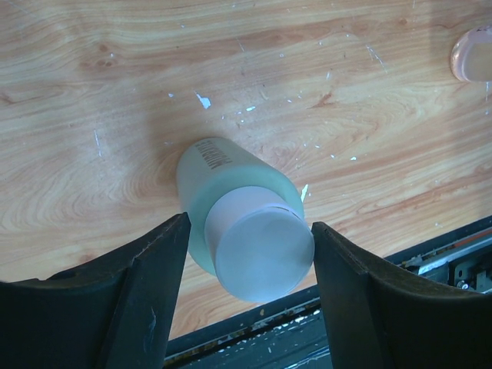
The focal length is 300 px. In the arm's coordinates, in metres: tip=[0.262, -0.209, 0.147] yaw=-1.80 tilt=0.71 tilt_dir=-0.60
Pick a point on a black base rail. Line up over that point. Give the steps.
Black base rail: pixel (369, 308)
Spot straight below the gripper: (249, 224)
Error right in the image ≈ 0.007 m
Error up in the image ≈ 0.006 m (as if seen from straight overhead; perspective puts the point's pixel below the landing spot)
Image right, in the arm's axes = (cos(yaw), sin(yaw)) = (cos(-1.80), sin(-1.80)) = (-0.227, -0.974)
Image up, in the arm's axes = (-sin(yaw), cos(yaw)) = (0.974, -0.227)
Move = error right * image right + error up * image up = 0.007 * (-0.227, -0.974) + 0.006 * (0.974, -0.227) = (0.004, -0.008) m
Goal = tip + move = (0.262, -0.209) + (0.004, -0.008) = (0.266, -0.217) m
Length of the move = sqrt(0.004^2 + (-0.008)^2) = 0.009 m
Lined up already (within 0.02 m)? 0.009 < 0.02, so yes
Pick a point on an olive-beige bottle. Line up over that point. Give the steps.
Olive-beige bottle: pixel (231, 193)
Spot straight below the gripper: (249, 224)
Error right in the image ≈ -0.008 m
Error up in the image ≈ 0.015 m
Image right, in the arm's axes = (cos(yaw), sin(yaw)) = (cos(-1.80), sin(-1.80)) = (-0.227, -0.974)
Image up, in the arm's axes = (-sin(yaw), cos(yaw)) = (0.974, -0.227)
Move = error right * image right + error up * image up = -0.008 * (-0.227, -0.974) + 0.015 * (0.974, -0.227) = (0.016, 0.004) m
Goal = tip + move = (0.262, -0.209) + (0.016, 0.004) = (0.278, -0.205) m
Length of the move = sqrt(0.016^2 + 0.004^2) = 0.016 m
Lined up already (within 0.02 m)? 0.016 < 0.02, so yes
